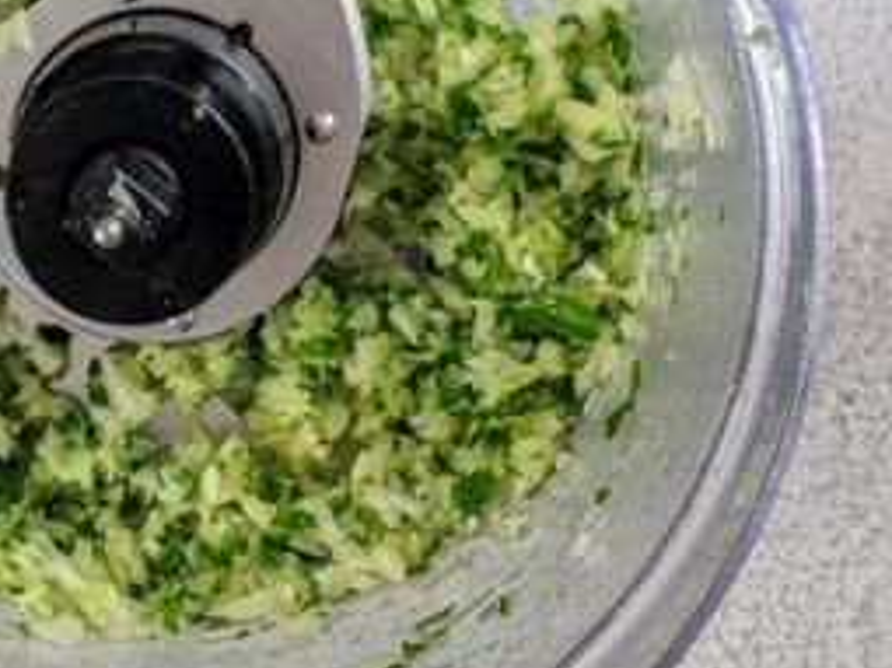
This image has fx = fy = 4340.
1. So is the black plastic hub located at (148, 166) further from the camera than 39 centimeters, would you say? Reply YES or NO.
YES
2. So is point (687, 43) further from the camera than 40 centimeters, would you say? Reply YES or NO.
YES
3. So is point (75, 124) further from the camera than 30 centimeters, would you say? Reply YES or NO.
YES
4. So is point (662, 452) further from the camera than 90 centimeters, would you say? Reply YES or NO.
NO
